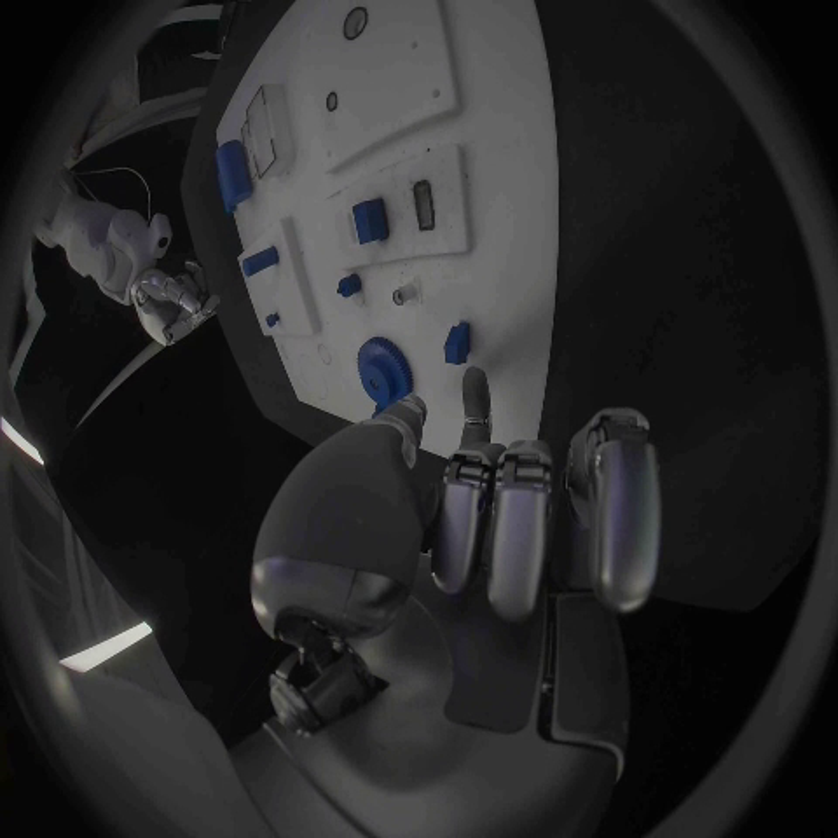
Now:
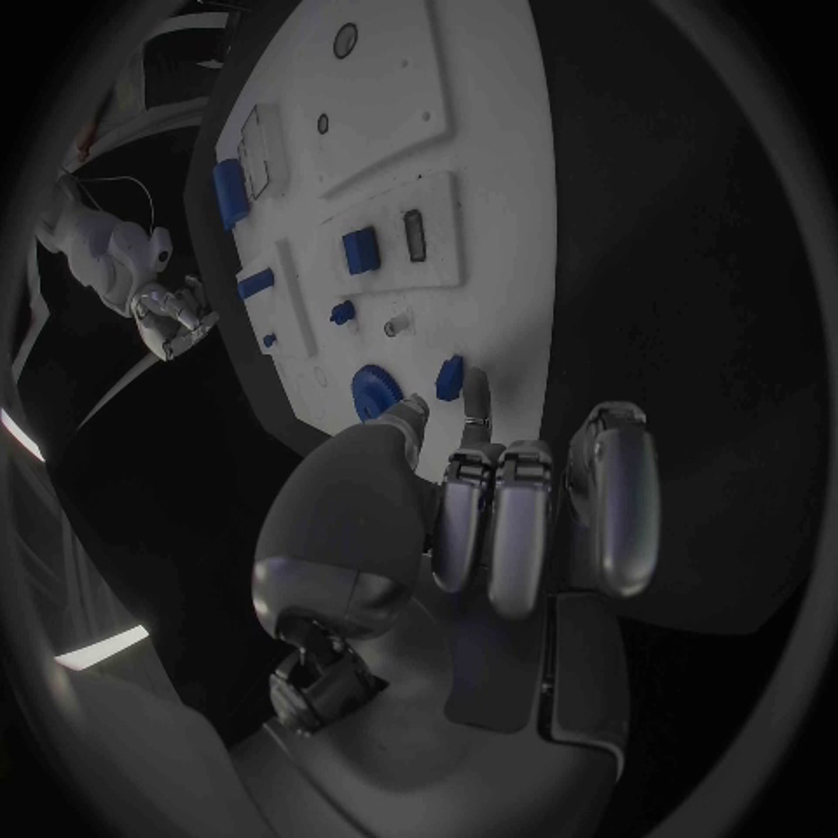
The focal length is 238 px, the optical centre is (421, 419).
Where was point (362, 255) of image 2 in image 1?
[371, 225]
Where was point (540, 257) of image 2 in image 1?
[544, 224]
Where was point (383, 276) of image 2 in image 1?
[391, 246]
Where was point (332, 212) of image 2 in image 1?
[339, 186]
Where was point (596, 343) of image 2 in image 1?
[598, 306]
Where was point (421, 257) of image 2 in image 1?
[430, 225]
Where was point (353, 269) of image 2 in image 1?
[362, 239]
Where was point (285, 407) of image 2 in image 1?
[286, 390]
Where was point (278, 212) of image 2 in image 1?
[282, 190]
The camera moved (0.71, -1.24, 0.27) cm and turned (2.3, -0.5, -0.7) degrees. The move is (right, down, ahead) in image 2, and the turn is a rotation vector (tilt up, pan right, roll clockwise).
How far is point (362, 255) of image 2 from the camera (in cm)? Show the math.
Match in image 1: (371, 225)
Lens distortion: too large to triangulate
Estimated depth ≈ 12.5 cm
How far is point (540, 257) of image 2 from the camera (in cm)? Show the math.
Match in image 1: (544, 224)
Lens distortion: too large to triangulate
Estimated depth ≈ 9.5 cm
